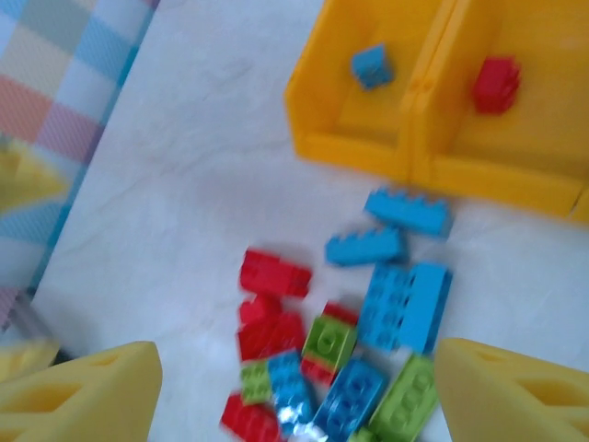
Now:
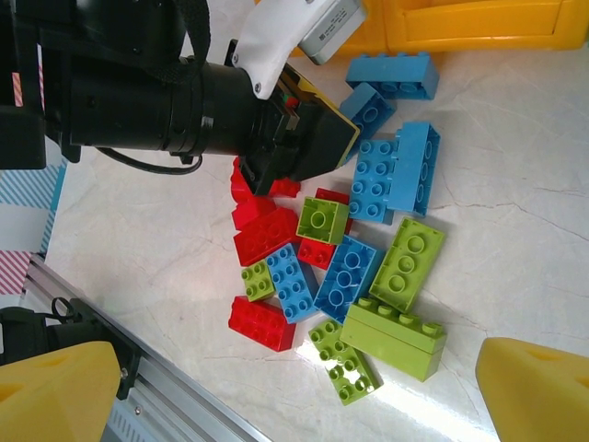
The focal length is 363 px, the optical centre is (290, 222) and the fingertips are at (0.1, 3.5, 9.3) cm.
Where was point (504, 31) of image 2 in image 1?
[524, 200]
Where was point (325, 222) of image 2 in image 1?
[333, 347]
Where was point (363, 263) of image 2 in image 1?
[368, 392]
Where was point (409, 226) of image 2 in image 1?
[416, 363]
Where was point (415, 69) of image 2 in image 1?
[431, 219]
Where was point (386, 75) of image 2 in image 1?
[403, 216]
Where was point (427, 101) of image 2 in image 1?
[443, 239]
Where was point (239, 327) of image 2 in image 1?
[232, 426]
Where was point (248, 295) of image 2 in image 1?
[244, 396]
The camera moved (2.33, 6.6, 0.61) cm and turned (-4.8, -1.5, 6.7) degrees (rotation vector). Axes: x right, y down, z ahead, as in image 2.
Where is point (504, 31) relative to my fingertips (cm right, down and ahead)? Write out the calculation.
Match in image 1: (524, 200)
Lens distortion: small
With the camera's turn undone = (524, 200) rotated by (4.8, 1.5, -6.7) degrees = (534, 140)
Shift in y = 140 - 31 = 109 px
Pixels from centre = 140 - 222 = -82 px
Depth = (focal length * move down - pixels from centre * move ahead) / shift = (363 * 6.6 - (-82) * 0.61) / 109 = (2395.8 - (-50.02)) / 109 = 2445.82 / 109 = 22.4 cm
Right of the camera ≈ 13.4 cm
Down from the camera ≈ -11.9 cm
From the fingertips = (right, down, depth) - fingertips = (13.4, -11.9, 22.4) - (0.1, 3.5, 9.3) = (13.3, -15.4, 13.1) cm
Between the fingers? no
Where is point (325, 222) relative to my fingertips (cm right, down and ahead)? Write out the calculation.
Match in image 1: (333, 347)
Lens distortion: small
With the camera's turn undone = (333, 347) rotated by (4.8, 1.5, -6.7) degrees = (354, 308)
Shift in y = 308 - 222 = 86 px
Pixels from centre = 308 - 222 = 86 px
Depth = (focal length * move down - pixels from centre * move ahead) / shift = (363 * 6.6 - 86 * 0.61) / 86 = (2395.8 - 52.46) / 86 = 2343.34 / 86 = 27.2 cm
Right of the camera = (x - centre x) * depth / focal length = (325 - 290) * 27.2 / 363 = 2.6 cm
Down from the camera = (y - centre y) * depth / focal length = (222 - 222) * 27.2 / 363 = 0.0 cm
From the fingertips = (right, down, depth) - fingertips = (2.6, 0.0, 27.2) - (0.1, 3.5, 9.3) = (2.5, -3.5, 17.9) cm
Between the fingers? no
